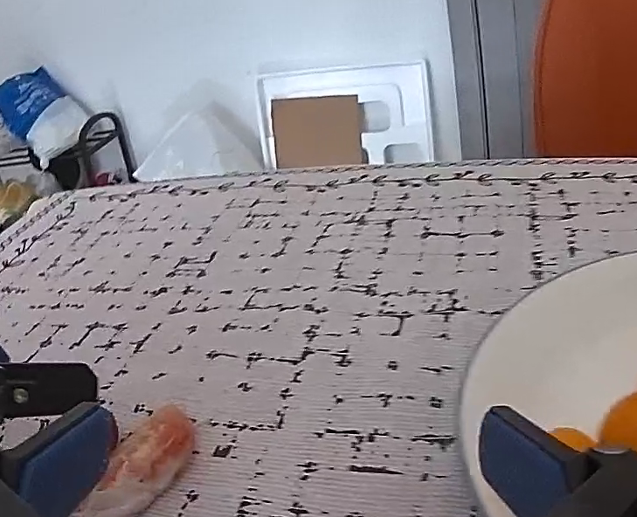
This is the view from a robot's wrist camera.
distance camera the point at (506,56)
1.57 m or so.

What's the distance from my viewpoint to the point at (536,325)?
0.25 m, roughly.

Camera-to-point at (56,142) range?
About 1.81 m.

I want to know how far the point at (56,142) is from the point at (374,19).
approx 0.98 m

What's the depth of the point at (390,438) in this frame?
It's about 0.26 m away.

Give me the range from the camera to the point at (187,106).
Close to 1.87 m.

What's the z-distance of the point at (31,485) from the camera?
It's about 0.09 m away.

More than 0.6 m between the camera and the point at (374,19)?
Yes.

